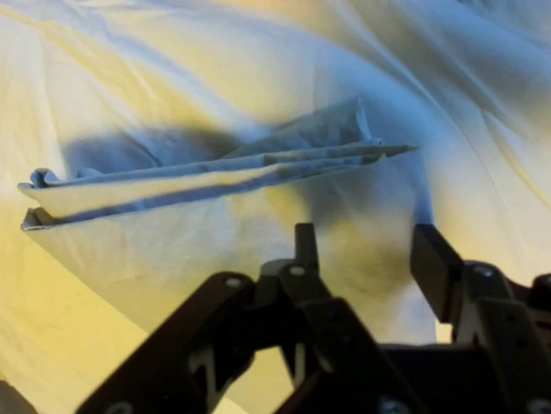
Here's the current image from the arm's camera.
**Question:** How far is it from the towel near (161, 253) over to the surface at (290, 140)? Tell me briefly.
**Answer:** Roughly 98 mm in a straight line.

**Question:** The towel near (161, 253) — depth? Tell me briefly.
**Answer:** 200 mm or so.

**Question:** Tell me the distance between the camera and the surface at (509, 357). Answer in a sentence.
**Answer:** The surface at (509, 357) sits about 81 mm away.

